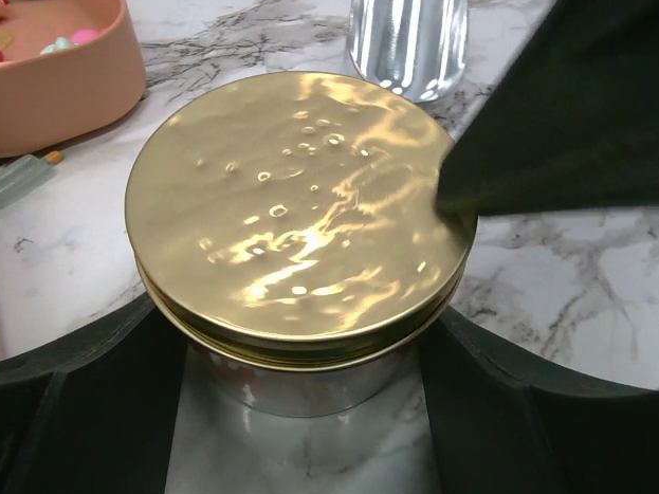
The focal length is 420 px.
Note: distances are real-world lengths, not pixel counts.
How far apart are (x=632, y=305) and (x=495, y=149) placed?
126mm

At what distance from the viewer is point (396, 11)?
0.671 feet

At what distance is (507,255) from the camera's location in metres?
0.172

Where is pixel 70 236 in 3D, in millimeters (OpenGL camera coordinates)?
(-103, 4, -163)

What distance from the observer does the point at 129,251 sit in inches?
6.34

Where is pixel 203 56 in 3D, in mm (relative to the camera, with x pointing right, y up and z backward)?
(-74, 112, -243)

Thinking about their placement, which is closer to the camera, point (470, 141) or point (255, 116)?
point (470, 141)

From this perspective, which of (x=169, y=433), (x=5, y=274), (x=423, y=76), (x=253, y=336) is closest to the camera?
(x=253, y=336)

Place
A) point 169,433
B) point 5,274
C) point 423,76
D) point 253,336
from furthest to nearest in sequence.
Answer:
point 423,76 → point 5,274 → point 169,433 → point 253,336

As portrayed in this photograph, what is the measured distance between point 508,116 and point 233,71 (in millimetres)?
196

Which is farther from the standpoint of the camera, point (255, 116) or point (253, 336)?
point (255, 116)

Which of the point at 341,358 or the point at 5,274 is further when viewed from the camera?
the point at 5,274

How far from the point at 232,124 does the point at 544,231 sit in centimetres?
14.3

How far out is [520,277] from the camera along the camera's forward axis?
0.544 feet

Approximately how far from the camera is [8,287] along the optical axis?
14.9 cm

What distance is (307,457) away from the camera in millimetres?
122

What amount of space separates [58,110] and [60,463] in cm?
16.1

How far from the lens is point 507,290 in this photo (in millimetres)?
162

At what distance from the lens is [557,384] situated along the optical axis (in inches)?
2.58

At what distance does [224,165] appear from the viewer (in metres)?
0.098

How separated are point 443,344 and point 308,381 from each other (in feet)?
0.121

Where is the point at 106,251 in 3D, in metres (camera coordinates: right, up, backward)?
(-0.087, -0.002, -0.160)
